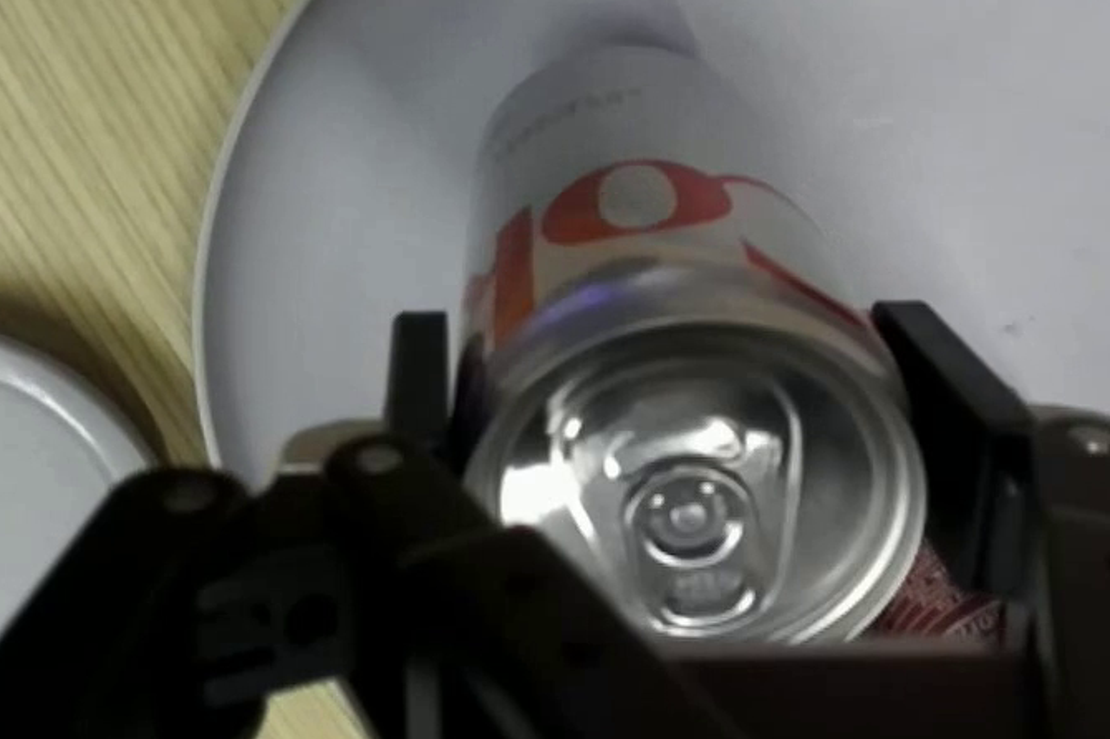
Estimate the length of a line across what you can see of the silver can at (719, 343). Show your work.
Real size ~ 5.0 cm
Endpoints: (466, 338), (881, 347)
Size in pixels = sqrt((881 - 466)**2 + (347 - 338)**2) = 415 px
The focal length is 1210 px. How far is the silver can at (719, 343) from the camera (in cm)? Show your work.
Distance = focal length * real size / size in pixels = 1210 * 5.0 / 415 = 14.6 cm
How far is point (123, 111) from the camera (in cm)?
26.3
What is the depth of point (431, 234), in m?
0.26
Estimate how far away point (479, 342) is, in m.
0.15
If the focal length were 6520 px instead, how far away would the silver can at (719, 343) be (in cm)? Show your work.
Distance = focal length * real size / size in pixels = 6520 * 5.0 / 415 = 78.6 cm
